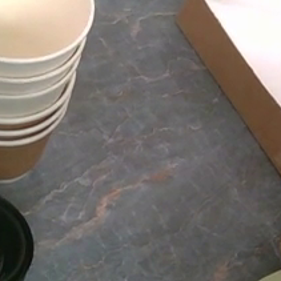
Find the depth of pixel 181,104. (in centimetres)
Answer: The depth is 51.0cm.
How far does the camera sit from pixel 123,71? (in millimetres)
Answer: The camera is 511mm from pixel 123,71.
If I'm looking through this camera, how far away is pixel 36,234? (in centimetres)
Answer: Pixel 36,234 sits about 41.2cm away.
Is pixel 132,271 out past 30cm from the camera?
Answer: Yes.
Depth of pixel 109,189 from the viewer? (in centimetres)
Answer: 44.6cm.
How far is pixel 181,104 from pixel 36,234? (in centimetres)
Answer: Approximately 19.1cm.
